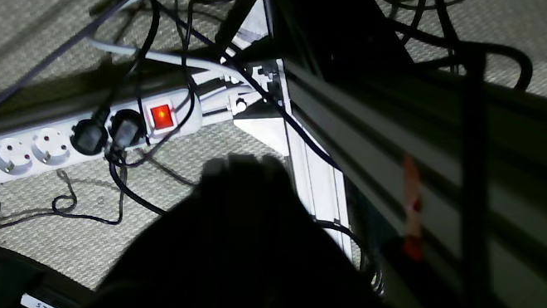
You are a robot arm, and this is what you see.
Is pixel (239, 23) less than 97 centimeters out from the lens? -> Yes.
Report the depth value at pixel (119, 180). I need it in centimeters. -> Approx. 62.6 centimeters.
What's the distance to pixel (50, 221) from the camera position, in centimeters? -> Approx. 63.5 centimeters.
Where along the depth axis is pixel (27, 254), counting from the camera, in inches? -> Approx. 25.5 inches.
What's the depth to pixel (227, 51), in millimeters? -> Approx. 588 millimeters.
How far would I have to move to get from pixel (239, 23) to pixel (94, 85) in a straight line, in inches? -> Approx. 8.2 inches.
